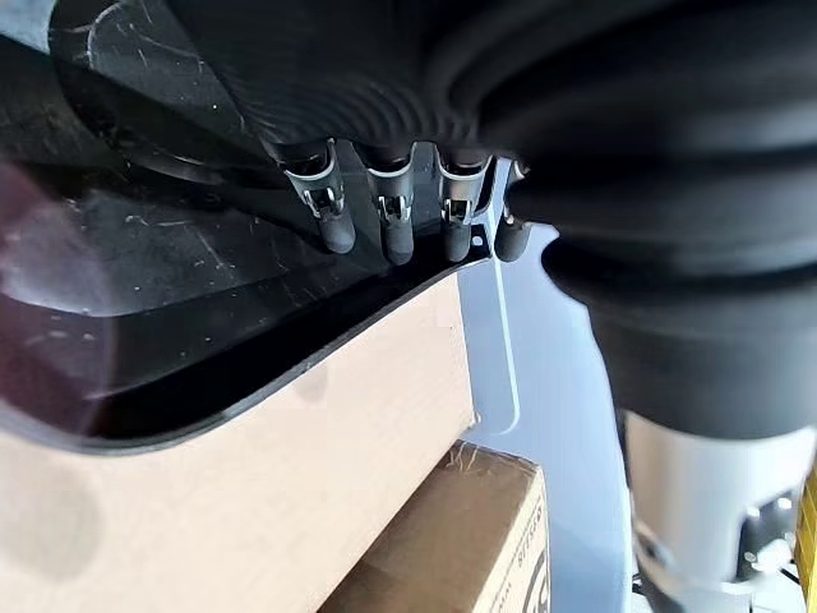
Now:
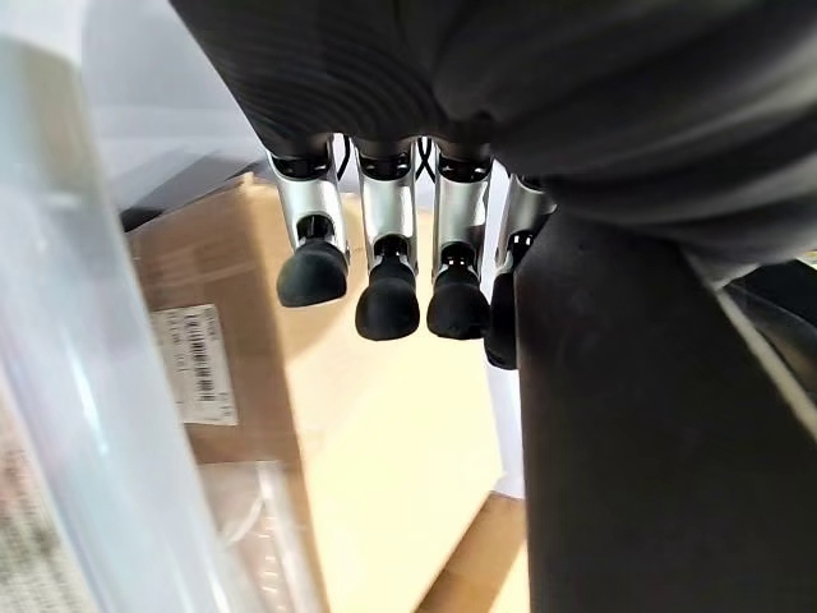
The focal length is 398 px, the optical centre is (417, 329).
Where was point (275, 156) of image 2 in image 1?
on the gripper
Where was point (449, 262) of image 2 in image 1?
moved
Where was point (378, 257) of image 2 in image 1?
moved
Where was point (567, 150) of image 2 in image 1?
on the gripper
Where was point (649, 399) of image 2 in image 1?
on the gripper
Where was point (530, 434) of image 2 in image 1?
on the gripper
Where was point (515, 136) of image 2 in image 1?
on the gripper
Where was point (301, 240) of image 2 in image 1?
moved
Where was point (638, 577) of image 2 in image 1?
on the gripper
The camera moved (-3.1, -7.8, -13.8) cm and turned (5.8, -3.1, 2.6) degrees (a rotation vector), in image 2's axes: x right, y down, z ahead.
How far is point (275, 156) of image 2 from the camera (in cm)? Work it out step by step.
Match in image 1: it moves with the camera, so can't triangulate
Depth ~ 10.1 cm
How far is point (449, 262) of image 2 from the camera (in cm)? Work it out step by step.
Match in image 1: it moved, so can't triangulate
Depth ~ 12.9 cm
